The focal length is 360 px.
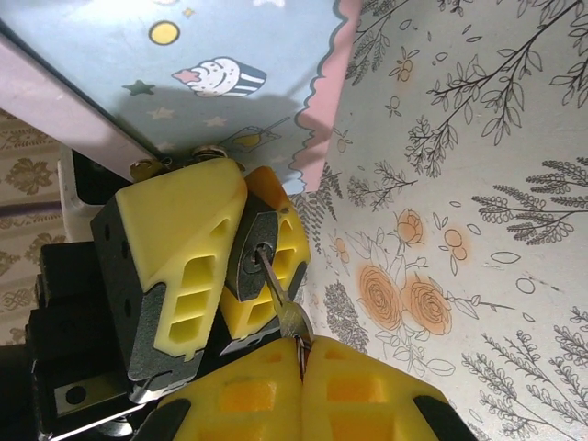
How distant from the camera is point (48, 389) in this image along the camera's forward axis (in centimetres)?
11.8

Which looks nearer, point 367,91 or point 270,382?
point 270,382

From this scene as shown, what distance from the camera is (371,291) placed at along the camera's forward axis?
0.707ft

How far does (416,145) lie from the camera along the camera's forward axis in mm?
153

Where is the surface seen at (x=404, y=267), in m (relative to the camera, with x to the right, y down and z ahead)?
(0.054, 0.024, 0.181)

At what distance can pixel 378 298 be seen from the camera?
0.210 metres

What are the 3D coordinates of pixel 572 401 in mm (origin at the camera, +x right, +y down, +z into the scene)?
(90, 59, 116)

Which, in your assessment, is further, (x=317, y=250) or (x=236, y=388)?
(x=317, y=250)

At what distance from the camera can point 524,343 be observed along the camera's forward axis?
128 mm

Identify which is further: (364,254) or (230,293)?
(364,254)

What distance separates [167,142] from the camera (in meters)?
0.100

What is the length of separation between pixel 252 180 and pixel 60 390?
0.316ft

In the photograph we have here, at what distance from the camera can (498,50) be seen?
11.1 cm

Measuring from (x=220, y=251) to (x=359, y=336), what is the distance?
172mm

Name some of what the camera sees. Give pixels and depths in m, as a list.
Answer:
- keyhole [261, 248]: 0.107 m
- key [282, 301]: 0.099 m
- padlock [243, 273]: 0.107 m

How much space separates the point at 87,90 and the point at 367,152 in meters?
0.140

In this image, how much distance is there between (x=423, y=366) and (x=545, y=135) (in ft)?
0.427

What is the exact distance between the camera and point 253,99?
88 mm
